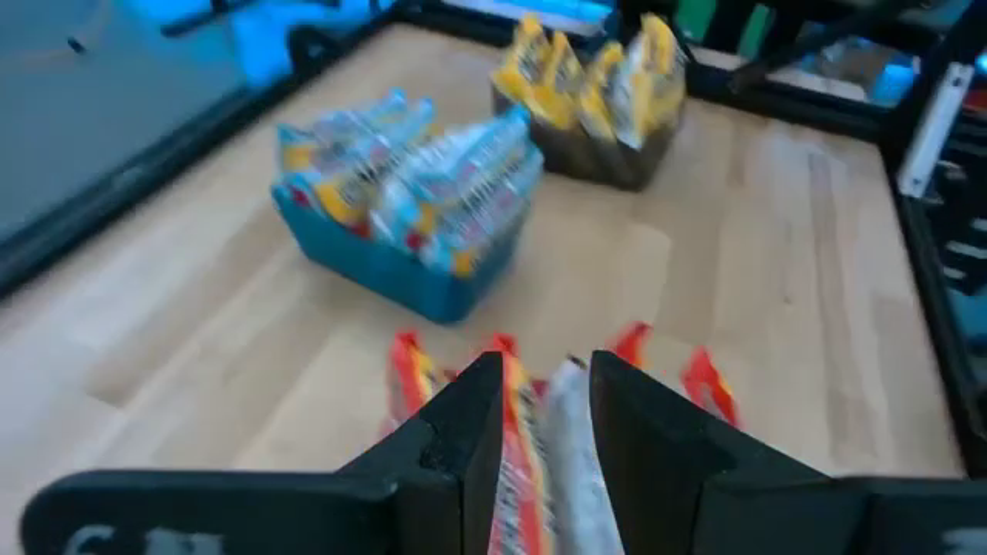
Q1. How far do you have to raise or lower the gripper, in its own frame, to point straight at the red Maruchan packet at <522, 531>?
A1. Down: 12.3 cm.

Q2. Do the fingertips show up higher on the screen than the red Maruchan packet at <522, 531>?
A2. Yes.

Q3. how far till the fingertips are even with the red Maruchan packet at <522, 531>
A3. Approx. 7.3 cm.

